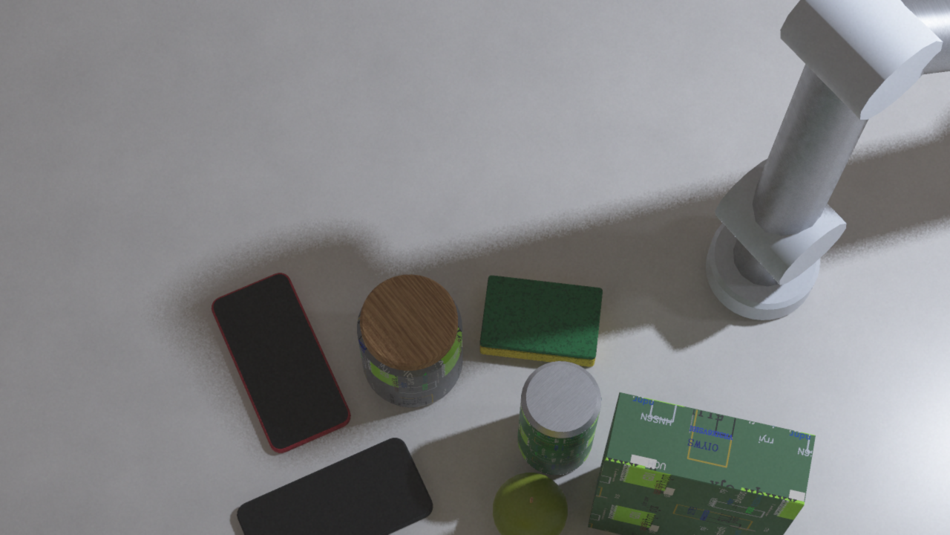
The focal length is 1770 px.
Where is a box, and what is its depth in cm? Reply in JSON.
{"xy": [698, 472], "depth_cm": 133.1}
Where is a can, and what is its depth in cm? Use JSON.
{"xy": [558, 417], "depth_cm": 144.1}
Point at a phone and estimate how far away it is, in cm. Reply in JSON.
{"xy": [280, 362], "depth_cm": 157.7}
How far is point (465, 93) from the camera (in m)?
1.69
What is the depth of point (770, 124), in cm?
167.6
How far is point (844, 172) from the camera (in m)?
1.66
